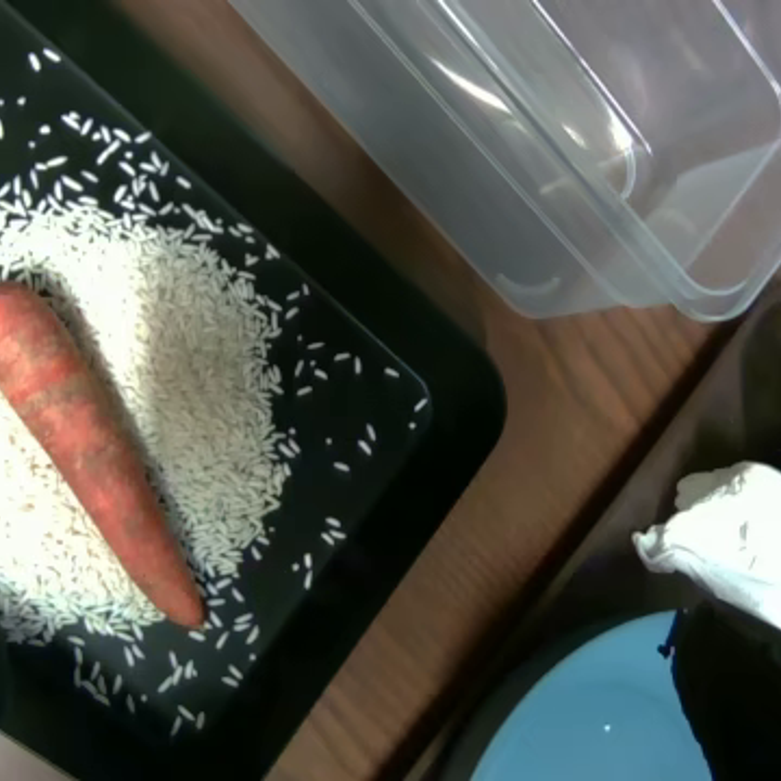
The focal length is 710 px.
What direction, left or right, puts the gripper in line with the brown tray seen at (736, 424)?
right
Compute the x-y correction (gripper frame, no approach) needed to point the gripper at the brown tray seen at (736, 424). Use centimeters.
right by 19.5 centimeters; down by 9.1 centimeters
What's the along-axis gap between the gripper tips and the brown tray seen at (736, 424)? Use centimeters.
approximately 22.8 centimeters
